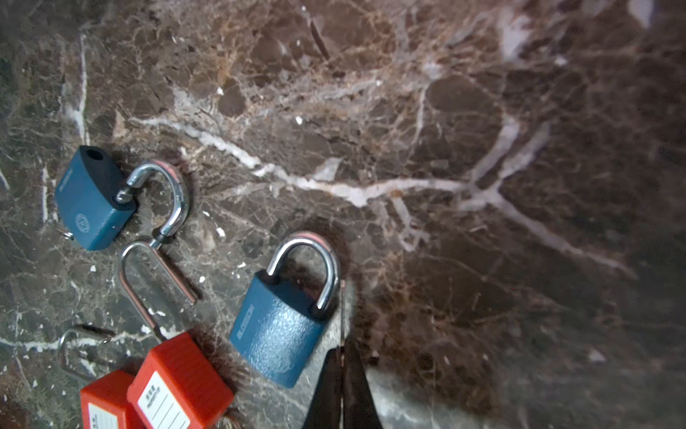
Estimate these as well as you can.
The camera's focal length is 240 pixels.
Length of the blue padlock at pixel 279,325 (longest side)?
About 0.061 m.
